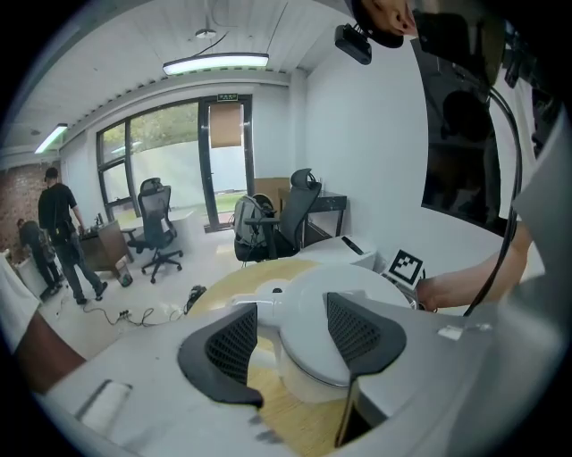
Input: Estimate depth: the spot at pixel (291, 118).
Output: approximately 175 cm
Input: which is nearer, the spot at pixel (194, 188) or the spot at pixel (291, 243)
Output: the spot at pixel (291, 243)
Input: Which of the spot at pixel (229, 216) and the spot at pixel (321, 158) is the camera farther from?
Output: the spot at pixel (229, 216)
Input: What depth would a depth sensor at the camera report for the spot at pixel (302, 203)?
Output: approximately 108 cm
Input: In three-dimensional space, how far apart are the spot at pixel (302, 203) and the spot at pixel (229, 216)?
Output: approximately 194 cm
Input: Report the point-to-point distance between the spot at pixel (291, 243) and the spot at pixel (291, 118).
Output: approximately 194 cm
Input: How far from the spot at pixel (321, 158) is the spot at pixel (194, 188)?
Output: approximately 218 cm
Input: the depth at the spot at pixel (205, 227)?
Output: approximately 236 cm
